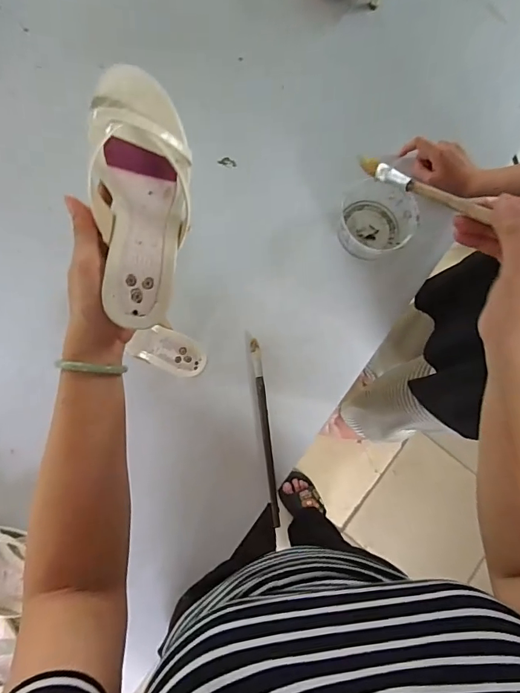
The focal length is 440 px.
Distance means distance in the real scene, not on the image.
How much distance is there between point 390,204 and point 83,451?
1.864 ft

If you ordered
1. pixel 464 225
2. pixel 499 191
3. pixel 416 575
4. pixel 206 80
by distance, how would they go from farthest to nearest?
1. pixel 416 575
2. pixel 206 80
3. pixel 499 191
4. pixel 464 225

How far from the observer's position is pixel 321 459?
4.618 feet

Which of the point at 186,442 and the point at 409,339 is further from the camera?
the point at 409,339

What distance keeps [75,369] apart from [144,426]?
28.3cm

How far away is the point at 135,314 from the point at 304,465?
114.6 centimetres

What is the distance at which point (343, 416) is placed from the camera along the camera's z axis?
1.268 m

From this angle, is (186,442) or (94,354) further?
(186,442)

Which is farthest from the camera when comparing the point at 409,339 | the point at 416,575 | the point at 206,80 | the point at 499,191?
the point at 416,575

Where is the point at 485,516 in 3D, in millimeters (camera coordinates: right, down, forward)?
(204, 154, 396)

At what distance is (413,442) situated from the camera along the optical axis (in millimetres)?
1497

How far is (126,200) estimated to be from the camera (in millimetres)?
385

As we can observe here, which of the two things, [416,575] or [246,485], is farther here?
[416,575]

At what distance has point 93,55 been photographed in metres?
0.752

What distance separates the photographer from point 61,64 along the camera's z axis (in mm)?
743

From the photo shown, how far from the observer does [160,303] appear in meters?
0.371

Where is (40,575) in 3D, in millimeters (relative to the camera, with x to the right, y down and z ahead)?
(-164, 172, 330)

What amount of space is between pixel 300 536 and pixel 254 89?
104.3 centimetres

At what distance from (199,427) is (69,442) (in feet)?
0.992

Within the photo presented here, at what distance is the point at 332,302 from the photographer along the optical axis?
71.2cm

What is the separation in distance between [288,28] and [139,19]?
0.856 feet

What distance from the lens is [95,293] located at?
357 mm

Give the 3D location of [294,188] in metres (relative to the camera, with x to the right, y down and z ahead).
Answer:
(0.059, -0.269, 0.750)
